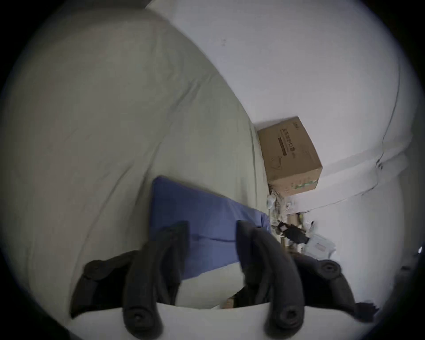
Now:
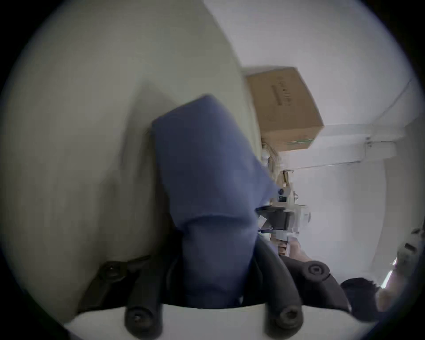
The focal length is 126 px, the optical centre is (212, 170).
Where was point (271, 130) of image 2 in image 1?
[278, 178]
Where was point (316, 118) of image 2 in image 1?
[315, 160]
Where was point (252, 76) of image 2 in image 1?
[262, 130]
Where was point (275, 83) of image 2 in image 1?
[281, 134]
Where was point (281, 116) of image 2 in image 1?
[286, 164]
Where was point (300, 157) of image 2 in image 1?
[315, 196]
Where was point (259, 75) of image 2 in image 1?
[267, 128]
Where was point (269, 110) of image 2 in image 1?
[276, 160]
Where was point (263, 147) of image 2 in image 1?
[271, 193]
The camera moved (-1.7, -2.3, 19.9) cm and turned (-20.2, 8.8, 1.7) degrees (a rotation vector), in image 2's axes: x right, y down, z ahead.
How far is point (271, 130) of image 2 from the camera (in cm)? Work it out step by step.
In image 1: (278, 178)
Lens distortion: too large to triangulate
Estimated depth ≈ 77.2 cm
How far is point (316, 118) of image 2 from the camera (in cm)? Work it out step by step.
In image 1: (315, 160)
Lens distortion: too large to triangulate
Estimated depth ≈ 61.9 cm
